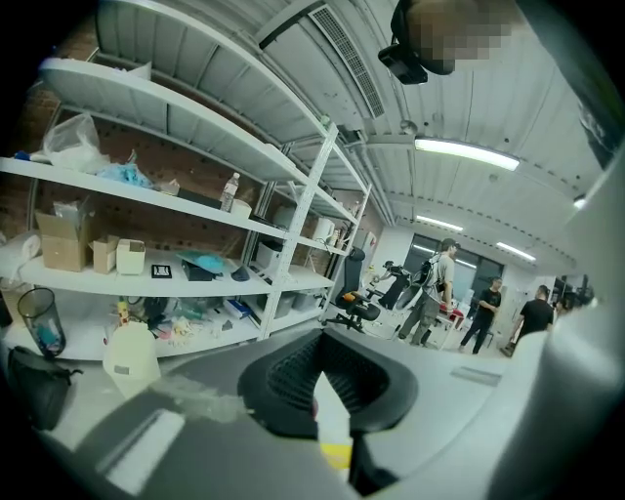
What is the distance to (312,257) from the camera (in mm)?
2296

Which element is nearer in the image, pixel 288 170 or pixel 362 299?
pixel 288 170

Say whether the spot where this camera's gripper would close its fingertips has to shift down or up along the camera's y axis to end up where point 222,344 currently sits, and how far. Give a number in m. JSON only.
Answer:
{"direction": "down", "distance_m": 0.556}

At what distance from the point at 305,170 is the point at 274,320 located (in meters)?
1.67

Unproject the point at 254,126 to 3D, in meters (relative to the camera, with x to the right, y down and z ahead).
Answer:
(-0.535, -1.104, 0.989)

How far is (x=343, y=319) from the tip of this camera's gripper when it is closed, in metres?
1.92

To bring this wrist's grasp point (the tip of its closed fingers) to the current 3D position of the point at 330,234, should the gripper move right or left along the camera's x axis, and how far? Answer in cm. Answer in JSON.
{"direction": "right", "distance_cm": 14.7}

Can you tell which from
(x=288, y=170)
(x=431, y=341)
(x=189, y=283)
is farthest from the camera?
(x=431, y=341)

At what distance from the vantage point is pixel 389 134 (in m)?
1.59

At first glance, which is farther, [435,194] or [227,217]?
[435,194]

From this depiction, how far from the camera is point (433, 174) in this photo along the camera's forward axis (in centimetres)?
190.9

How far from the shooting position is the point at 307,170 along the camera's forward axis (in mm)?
1616

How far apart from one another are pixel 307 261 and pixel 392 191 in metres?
2.70

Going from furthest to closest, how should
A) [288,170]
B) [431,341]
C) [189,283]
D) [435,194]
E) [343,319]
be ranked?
1. [435,194]
2. [431,341]
3. [343,319]
4. [288,170]
5. [189,283]

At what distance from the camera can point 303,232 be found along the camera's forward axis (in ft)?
6.51

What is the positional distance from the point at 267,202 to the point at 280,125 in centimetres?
70.0

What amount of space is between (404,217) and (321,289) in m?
3.90

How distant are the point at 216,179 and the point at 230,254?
699 millimetres

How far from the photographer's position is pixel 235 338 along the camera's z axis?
0.89 m

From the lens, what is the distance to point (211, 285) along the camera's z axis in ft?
2.37

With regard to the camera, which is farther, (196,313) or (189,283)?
(196,313)

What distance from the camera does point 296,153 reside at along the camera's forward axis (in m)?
1.36

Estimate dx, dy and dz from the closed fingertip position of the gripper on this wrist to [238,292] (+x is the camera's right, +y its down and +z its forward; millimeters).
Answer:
(-485, 188, 723)

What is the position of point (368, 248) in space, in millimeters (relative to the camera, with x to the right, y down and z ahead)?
(922, -85, 2505)

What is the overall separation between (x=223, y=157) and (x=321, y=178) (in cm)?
119.2

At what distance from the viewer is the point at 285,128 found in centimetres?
97.6

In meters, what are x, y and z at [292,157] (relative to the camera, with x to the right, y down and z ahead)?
(-0.255, -1.033, 1.416)
